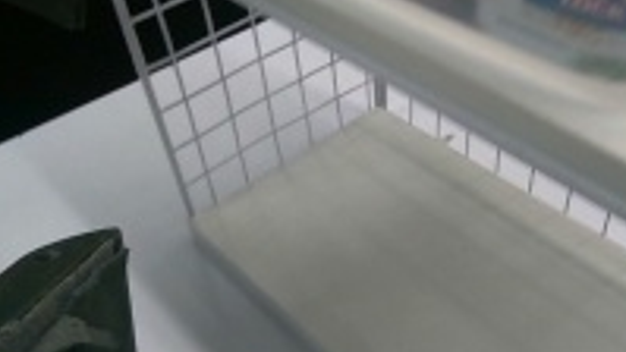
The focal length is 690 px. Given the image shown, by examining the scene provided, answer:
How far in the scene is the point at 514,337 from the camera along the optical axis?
1.037 ft

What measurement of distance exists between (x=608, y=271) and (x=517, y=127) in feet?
0.742

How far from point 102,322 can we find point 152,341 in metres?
0.295

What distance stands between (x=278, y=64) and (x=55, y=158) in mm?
176

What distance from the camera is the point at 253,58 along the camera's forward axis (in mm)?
556

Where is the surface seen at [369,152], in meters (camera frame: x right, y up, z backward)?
(0.037, 0.015, -0.433)

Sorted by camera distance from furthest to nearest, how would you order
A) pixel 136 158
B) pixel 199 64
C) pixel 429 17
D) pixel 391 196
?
pixel 199 64 > pixel 136 158 > pixel 391 196 > pixel 429 17

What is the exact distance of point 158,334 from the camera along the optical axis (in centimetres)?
36.7

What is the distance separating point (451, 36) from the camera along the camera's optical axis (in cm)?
16.3

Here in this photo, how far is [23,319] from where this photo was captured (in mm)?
71

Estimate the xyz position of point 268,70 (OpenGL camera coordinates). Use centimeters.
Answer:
(-3.2, 8.0, -53.6)

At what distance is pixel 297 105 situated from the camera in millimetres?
498

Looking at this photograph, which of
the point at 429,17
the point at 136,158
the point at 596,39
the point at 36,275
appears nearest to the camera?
the point at 36,275

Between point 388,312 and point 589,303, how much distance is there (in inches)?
3.94

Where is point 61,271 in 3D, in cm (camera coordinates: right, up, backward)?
(-2.8, -1.1, -8.0)

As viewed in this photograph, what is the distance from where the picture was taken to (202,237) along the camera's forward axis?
39.8 centimetres

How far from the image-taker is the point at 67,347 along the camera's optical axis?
74 mm

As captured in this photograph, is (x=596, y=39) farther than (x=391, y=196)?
No

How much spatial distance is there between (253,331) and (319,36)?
0.205 meters

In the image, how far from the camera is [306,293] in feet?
1.162

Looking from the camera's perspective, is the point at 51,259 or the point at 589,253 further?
the point at 589,253

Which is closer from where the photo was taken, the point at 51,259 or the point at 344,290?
the point at 51,259
